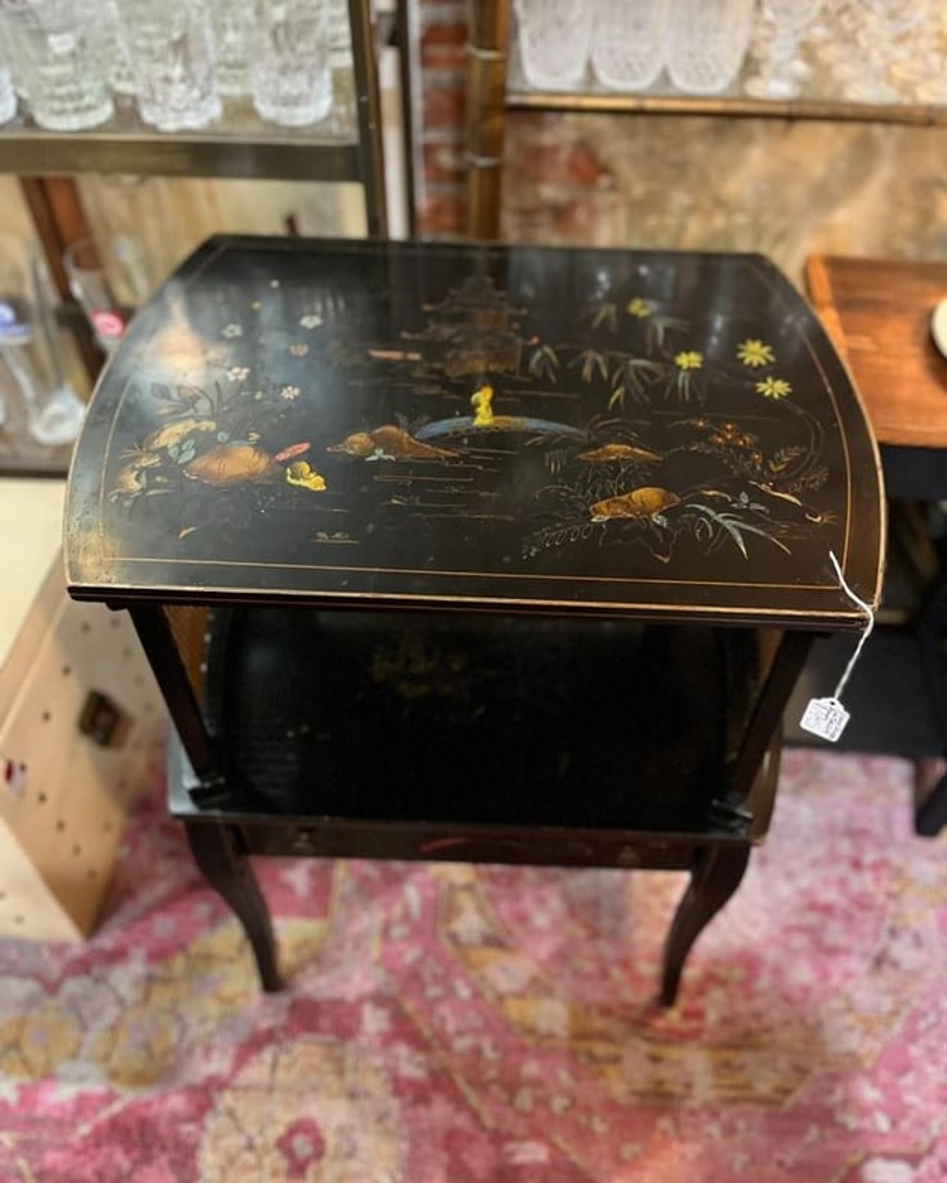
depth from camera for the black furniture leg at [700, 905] 4.0 feet
